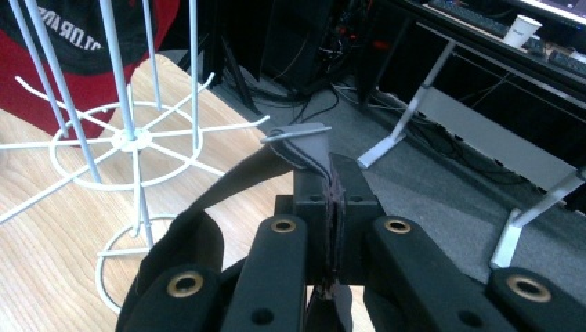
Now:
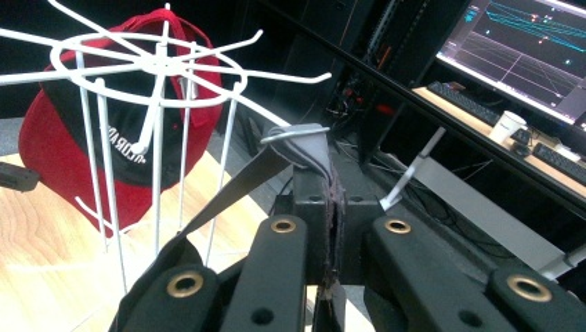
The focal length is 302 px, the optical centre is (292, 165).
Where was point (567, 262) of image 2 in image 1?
[580, 176]
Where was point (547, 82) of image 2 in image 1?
out of view
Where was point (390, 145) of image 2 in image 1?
[389, 84]
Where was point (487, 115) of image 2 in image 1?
[496, 27]
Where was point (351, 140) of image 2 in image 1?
[349, 83]
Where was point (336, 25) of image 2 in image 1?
out of view
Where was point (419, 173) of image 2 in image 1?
[422, 106]
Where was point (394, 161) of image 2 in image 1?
[394, 100]
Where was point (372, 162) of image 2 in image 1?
[371, 103]
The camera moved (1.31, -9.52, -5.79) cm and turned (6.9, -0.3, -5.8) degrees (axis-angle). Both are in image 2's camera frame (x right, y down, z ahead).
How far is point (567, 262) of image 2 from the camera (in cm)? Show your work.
Match in image 1: (580, 176)
Lens distortion: small
Corrected for the turn = (580, 176) rotated by (-6.9, 0.3, 5.8) degrees = (584, 243)
Shift in y = 243 - 262 = -19 px
Pixels from centre = 243 - 165 = 78 px
Depth = (focal length * move down - pixels from centre * move ahead) / shift = (302 * (-9.52) - 78 * (-5.79)) / (-19) = (-2875.04 - (-451.62)) / (-19) = -2423.42 / (-19) = 127.5 cm
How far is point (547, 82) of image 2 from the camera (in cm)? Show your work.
Match in image 1: out of view, so can't triangulate
Estimated depth ≈ 115.1 cm
